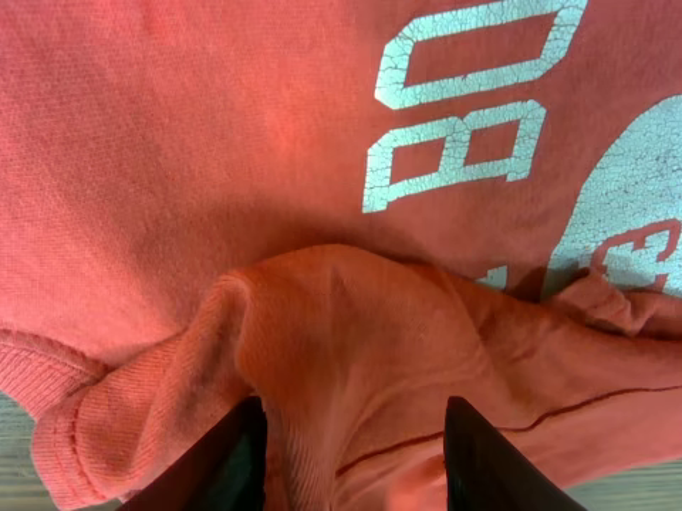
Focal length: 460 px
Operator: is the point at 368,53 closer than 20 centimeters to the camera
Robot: yes
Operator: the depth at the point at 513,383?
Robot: I'd say 13.5 centimeters.
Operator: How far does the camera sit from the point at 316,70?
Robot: Maybe 9.0 centimeters.
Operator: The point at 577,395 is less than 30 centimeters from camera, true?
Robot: yes
